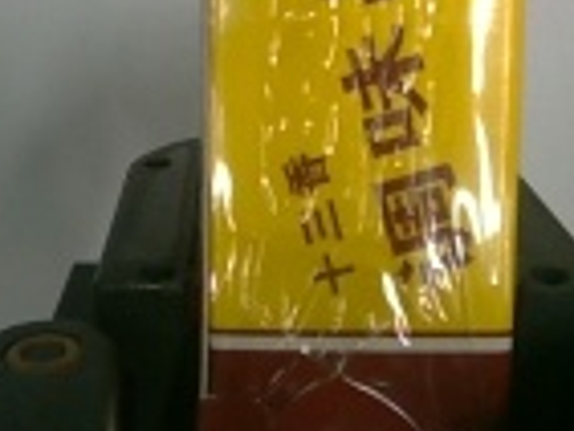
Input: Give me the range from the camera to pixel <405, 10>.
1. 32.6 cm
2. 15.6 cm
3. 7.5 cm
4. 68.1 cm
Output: 3. 7.5 cm
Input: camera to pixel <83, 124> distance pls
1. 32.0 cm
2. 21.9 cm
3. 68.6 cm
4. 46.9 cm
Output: 2. 21.9 cm
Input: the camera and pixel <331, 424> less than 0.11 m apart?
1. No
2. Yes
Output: 2. Yes
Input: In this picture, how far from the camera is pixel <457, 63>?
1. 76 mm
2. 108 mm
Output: 1. 76 mm
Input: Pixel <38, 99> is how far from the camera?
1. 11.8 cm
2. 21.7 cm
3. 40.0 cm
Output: 2. 21.7 cm
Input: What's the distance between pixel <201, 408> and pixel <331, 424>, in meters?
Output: 0.012 m.
